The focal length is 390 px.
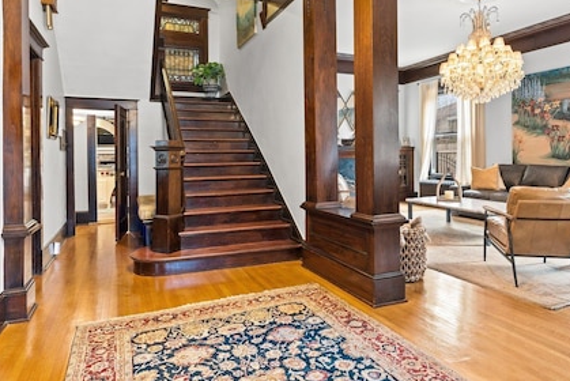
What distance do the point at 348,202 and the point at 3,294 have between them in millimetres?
3201

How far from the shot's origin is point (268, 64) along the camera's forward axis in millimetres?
5137

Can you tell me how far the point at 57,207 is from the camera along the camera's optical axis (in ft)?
17.3

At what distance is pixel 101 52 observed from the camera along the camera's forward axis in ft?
18.1

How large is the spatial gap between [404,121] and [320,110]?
676 centimetres

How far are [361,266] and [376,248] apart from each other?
25 cm

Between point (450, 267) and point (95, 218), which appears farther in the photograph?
point (95, 218)

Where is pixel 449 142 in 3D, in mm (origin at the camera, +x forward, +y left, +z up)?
(8858, -3771, 1114)

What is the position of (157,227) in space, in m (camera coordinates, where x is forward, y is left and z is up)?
(4.12, 1.30, -0.38)

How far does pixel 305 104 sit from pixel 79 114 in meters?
5.39

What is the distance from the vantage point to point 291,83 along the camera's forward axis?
14.6ft

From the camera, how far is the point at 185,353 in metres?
2.34

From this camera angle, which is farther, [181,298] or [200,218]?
[200,218]

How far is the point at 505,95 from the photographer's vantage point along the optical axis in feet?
23.9

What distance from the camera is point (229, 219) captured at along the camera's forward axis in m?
4.59

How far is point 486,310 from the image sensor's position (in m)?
2.88

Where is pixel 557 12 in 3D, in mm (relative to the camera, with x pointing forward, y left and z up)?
(5721, -4125, 2691)

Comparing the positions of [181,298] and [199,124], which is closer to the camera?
[181,298]

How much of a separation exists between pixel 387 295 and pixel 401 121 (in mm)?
7839

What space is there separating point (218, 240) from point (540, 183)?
214 inches

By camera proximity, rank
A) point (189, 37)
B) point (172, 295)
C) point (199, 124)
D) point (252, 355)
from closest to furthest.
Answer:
point (252, 355) → point (172, 295) → point (199, 124) → point (189, 37)

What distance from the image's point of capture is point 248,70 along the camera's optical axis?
595 cm

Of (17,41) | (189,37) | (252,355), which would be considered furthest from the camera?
(189,37)
